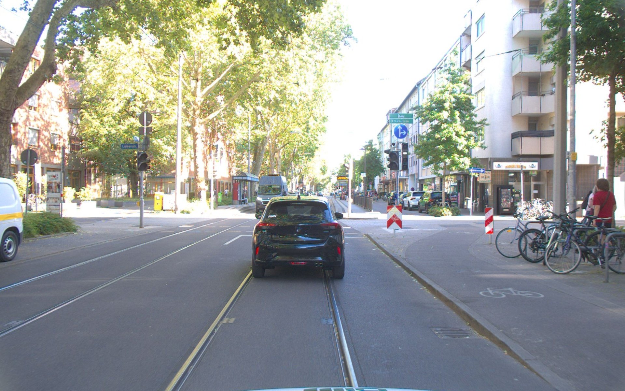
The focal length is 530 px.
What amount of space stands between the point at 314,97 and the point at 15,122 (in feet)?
162

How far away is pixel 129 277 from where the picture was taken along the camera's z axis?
9.32 m

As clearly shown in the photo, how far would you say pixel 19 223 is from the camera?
11.8 m

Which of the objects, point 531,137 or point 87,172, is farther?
point 87,172

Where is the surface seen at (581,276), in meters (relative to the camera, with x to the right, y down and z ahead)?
(4.68, 1.42, 9.33)

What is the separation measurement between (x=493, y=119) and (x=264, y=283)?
1297 inches

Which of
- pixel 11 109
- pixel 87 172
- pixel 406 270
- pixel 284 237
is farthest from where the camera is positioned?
pixel 87 172

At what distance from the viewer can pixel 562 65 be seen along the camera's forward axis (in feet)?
52.9

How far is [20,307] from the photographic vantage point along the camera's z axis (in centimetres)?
695

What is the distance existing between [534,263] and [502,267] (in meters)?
1.06

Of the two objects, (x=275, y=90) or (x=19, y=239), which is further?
(x=275, y=90)

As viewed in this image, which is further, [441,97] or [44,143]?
[44,143]

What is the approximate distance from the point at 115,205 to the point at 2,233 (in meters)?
32.5

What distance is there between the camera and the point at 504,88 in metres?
37.8

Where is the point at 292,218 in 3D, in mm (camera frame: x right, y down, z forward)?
(-440, 432, 9112)

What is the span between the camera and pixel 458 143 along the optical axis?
36076 mm

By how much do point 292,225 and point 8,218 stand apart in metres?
6.71

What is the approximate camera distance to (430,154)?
3586cm

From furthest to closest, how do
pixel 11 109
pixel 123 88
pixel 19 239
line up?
1. pixel 123 88
2. pixel 11 109
3. pixel 19 239

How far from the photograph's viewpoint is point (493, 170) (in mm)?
38097

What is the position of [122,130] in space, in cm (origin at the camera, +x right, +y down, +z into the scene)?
(-1932, -586, 5201)

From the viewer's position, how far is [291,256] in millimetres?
8949

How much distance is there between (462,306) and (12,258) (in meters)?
9.69
